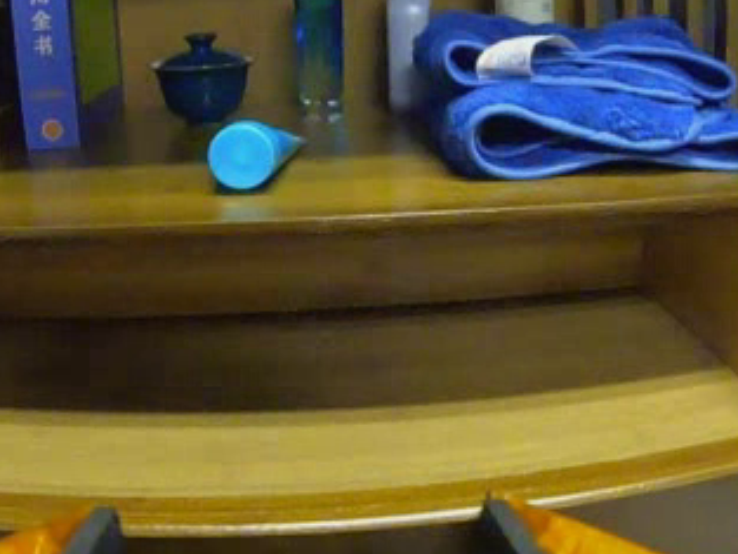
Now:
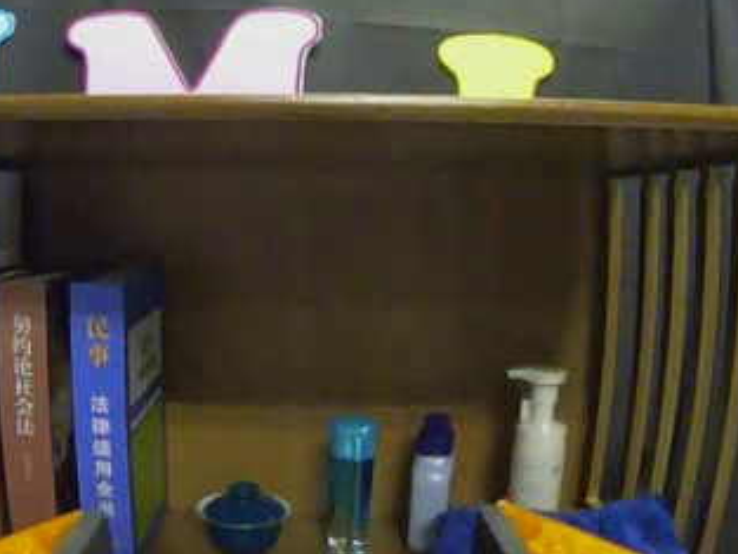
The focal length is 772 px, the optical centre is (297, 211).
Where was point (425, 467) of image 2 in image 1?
[401, 0]
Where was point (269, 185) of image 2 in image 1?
out of view
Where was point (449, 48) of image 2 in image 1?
out of view
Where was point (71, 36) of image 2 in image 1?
out of view
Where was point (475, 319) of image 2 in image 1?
out of view
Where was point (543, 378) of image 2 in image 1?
out of view
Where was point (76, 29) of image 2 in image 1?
out of view
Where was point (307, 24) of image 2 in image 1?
out of view
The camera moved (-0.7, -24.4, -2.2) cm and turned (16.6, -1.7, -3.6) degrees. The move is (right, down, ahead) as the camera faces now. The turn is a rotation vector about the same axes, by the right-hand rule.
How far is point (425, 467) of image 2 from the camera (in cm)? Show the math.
Match in image 1: (401, 0)
Lens distortion: too large to triangulate
Depth ≈ 59.3 cm
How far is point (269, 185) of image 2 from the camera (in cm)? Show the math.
Match in image 1: out of view, so can't triangulate
Depth ≈ 70.0 cm
